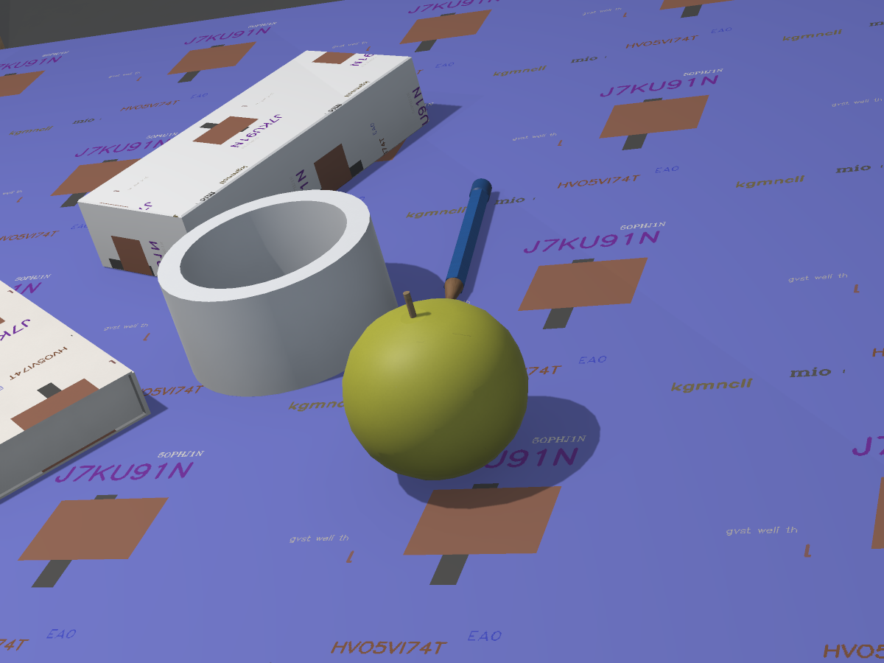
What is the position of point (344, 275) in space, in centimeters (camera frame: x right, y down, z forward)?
(-4.1, -2.4, 73.9)

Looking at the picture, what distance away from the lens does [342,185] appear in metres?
0.918

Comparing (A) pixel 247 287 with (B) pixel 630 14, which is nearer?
(A) pixel 247 287

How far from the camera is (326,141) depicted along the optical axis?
2.967 ft

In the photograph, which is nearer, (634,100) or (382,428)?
(382,428)

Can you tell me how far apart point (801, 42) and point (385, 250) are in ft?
0.851

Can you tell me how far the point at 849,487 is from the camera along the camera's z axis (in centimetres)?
59.7

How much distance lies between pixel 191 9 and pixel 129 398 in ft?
10.340

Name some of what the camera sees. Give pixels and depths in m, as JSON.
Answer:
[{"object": "pencil", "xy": [467, 238], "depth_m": 0.809}, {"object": "box", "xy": [258, 152], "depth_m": 0.882}]

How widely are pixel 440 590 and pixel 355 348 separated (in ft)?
0.326

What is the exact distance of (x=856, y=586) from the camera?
0.553 metres

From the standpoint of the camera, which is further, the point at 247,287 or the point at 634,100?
the point at 634,100

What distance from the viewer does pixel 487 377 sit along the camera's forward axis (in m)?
0.629

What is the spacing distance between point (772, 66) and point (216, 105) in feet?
1.138

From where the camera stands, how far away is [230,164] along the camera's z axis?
0.877 m

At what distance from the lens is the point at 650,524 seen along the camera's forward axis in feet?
1.991

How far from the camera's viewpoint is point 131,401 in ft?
2.486

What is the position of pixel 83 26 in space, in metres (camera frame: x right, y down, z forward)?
(-0.793, -0.674, 3.891)
